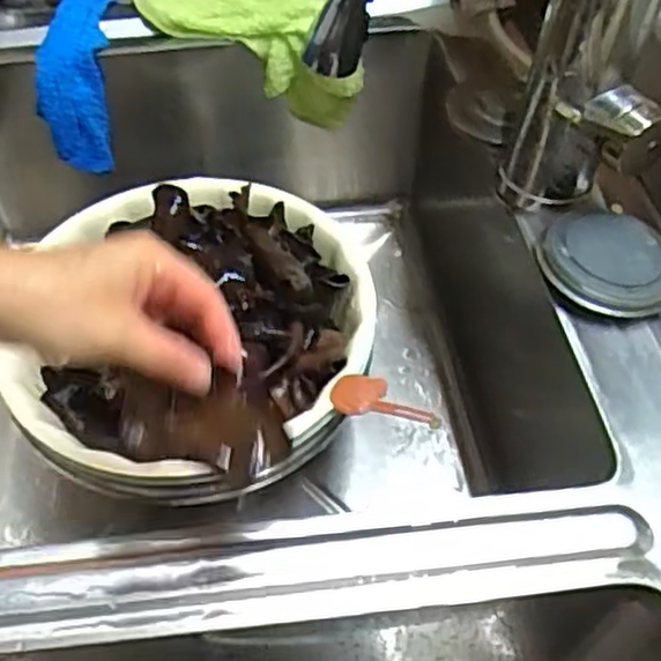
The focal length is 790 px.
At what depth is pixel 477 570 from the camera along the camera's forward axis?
39.3 cm

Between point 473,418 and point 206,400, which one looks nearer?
point 206,400

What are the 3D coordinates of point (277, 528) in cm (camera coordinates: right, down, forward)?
(-2.7, 10.0, 40.8)

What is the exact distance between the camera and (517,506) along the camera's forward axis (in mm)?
416

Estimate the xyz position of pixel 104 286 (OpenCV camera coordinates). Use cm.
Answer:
(-10.3, -2.0, 35.0)

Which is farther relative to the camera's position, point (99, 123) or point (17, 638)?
point (99, 123)

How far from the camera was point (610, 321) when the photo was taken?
1.604 ft

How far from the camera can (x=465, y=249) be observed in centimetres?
79.0

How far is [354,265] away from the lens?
63.1cm

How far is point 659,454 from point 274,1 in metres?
0.495

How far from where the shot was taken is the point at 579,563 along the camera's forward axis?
1.305ft

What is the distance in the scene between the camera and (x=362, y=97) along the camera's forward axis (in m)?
0.738

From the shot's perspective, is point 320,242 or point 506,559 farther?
point 320,242

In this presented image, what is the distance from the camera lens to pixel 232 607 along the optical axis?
379 millimetres

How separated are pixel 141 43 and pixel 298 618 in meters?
0.531

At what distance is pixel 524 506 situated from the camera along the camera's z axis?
1.367ft

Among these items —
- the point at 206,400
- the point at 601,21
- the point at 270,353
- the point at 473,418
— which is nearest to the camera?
the point at 206,400

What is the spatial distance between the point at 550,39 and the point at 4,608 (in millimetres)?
429

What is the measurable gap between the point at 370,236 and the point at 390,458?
260mm

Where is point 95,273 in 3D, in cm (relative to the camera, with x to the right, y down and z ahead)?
(-10.6, -2.6, 34.6)

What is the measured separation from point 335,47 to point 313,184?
0.194 m

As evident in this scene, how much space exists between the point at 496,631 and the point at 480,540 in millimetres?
75

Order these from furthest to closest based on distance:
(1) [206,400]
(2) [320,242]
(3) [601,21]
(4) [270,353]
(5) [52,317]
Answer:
(2) [320,242], (4) [270,353], (3) [601,21], (1) [206,400], (5) [52,317]
